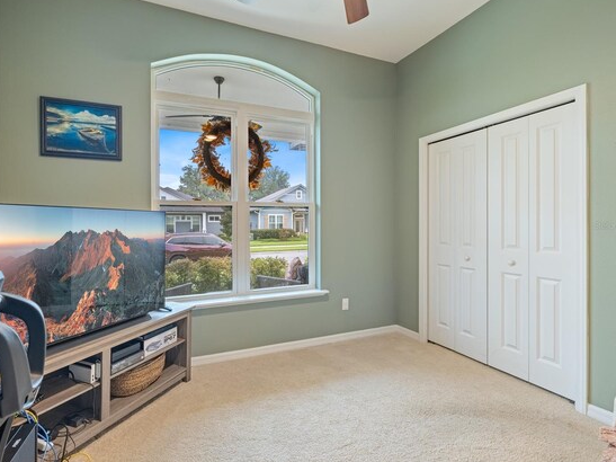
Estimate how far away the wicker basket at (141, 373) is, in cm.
209.4
